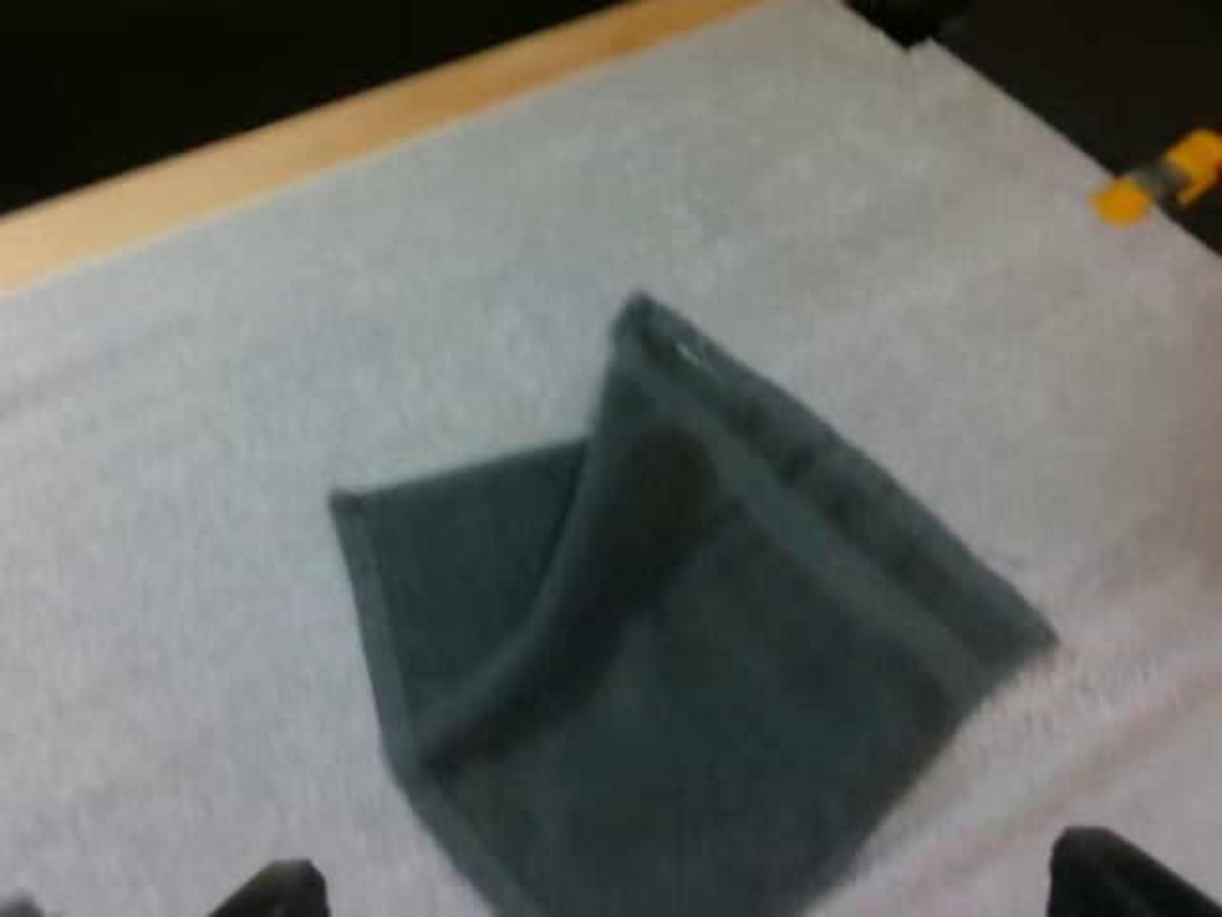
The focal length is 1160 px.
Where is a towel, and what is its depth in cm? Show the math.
Location: (688, 633)
Edges: (437, 840), (828, 429)
Apparent size = sqrt((828 - 437)^2 + (840 - 429)^2) = 567 px
Actual size ≈ 24.8 cm
Depth = focal length * actual size / apparent size = 1160 * 24.8 / 567 = 50.7 cm
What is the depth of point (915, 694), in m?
0.479
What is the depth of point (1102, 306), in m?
0.611
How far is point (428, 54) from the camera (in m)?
0.625
